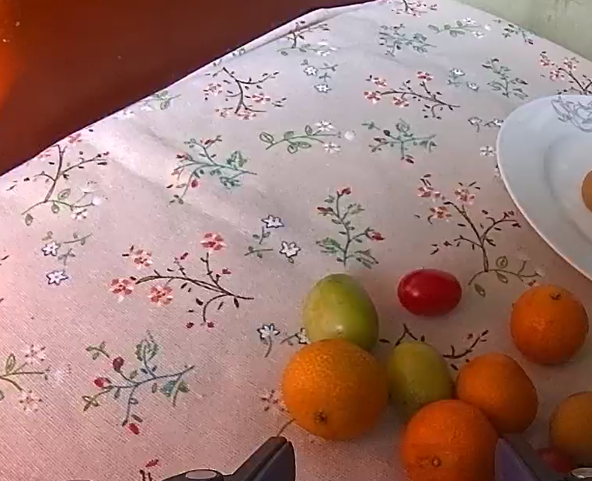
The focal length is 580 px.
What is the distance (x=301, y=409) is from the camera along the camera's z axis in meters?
0.180

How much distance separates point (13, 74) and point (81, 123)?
6.1 centimetres

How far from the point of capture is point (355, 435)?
0.184 metres

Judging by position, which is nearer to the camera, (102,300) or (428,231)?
(102,300)

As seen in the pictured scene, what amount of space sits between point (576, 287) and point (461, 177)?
0.295ft

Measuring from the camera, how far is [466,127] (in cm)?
34.0

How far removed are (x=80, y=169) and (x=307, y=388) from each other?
18.3 centimetres

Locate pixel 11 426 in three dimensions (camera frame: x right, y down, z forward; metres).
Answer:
(-0.106, 0.063, 0.185)

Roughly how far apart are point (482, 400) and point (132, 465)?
0.121m

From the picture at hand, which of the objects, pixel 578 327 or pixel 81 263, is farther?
pixel 81 263

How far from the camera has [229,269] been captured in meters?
0.246

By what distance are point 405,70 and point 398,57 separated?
0.019 metres

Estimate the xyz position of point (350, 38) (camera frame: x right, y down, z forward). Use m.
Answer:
(0.035, -0.148, 0.405)

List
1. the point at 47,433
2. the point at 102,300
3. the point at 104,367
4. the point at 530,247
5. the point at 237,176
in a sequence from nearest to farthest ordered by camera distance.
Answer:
the point at 47,433 < the point at 104,367 < the point at 102,300 < the point at 530,247 < the point at 237,176

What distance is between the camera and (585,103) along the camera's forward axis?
13.88 inches

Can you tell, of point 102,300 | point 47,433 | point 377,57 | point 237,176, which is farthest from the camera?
point 377,57

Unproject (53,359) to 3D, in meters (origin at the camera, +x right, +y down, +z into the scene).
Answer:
(-0.095, 0.043, 0.208)

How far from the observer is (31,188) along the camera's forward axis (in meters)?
0.277

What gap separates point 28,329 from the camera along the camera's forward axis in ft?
0.715

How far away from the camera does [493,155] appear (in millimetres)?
322

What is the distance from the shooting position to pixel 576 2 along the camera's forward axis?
0.406 meters

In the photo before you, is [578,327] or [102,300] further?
[102,300]

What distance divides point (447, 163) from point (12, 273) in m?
0.232
